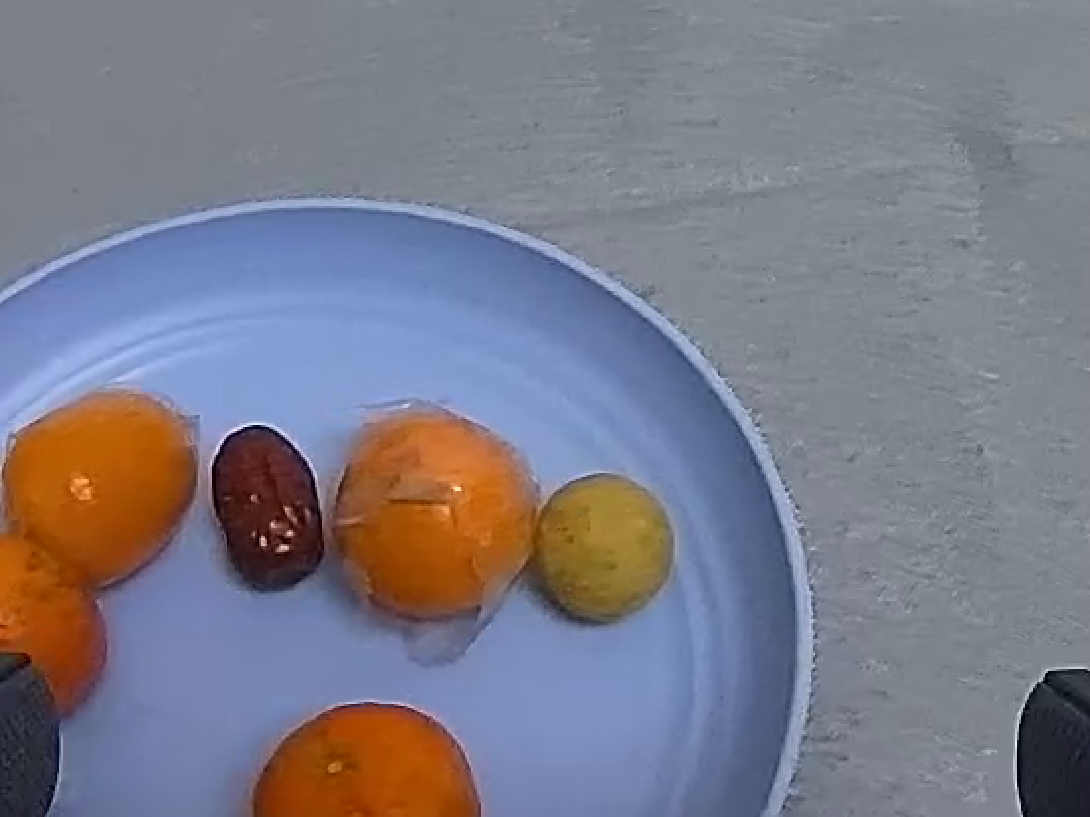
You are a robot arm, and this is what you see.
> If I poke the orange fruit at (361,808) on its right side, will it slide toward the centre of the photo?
No.
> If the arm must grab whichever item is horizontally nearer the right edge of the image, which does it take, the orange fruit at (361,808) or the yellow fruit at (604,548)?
The yellow fruit.
